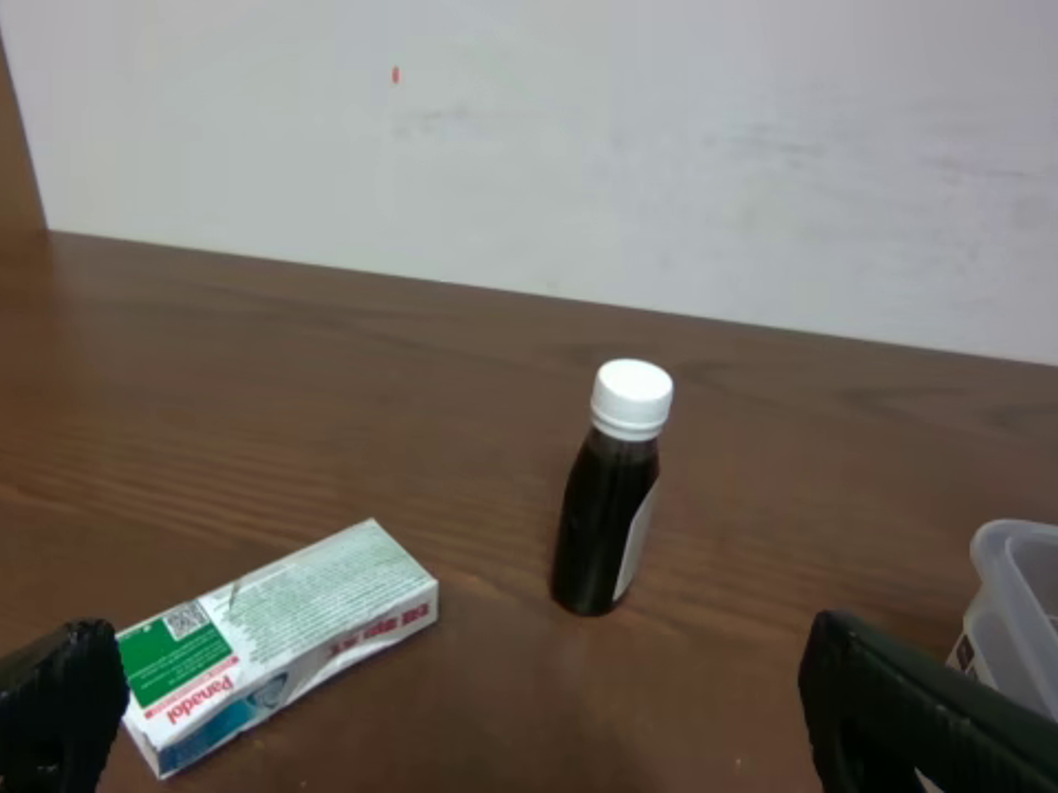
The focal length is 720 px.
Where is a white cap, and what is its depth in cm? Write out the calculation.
Pixel: (633, 384)
Edges: (623, 440), (639, 362)
Apparent span = sqrt((639 - 623)**2 + (440 - 362)**2) = 80 px
True span ~ 3.1 cm
Distance from the camera = focal length * true span / apparent span = 720 * 3.1 / 80 = 27.9 cm
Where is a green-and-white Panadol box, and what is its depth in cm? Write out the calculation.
Pixel: (236, 650)
Edges: (238, 581), (303, 692)
Apparent span = sqrt((303 - 238)**2 + (692 - 581)**2) = 129 px
True span ~ 4.9 cm
Distance from the camera = focal length * true span / apparent span = 720 * 4.9 / 129 = 27.3 cm
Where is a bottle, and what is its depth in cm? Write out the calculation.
Pixel: (609, 496)
Edges: (570, 478), (654, 497)
Apparent span = sqrt((654 - 570)**2 + (497 - 478)**2) = 86 px
True span ~ 3.5 cm
Distance from the camera = focal length * true span / apparent span = 720 * 3.5 / 86 = 29.3 cm
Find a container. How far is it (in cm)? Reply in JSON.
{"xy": [1050, 646], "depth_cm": 18.5}
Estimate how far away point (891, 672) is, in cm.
7.6
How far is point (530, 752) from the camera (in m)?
0.263
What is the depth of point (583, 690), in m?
0.287
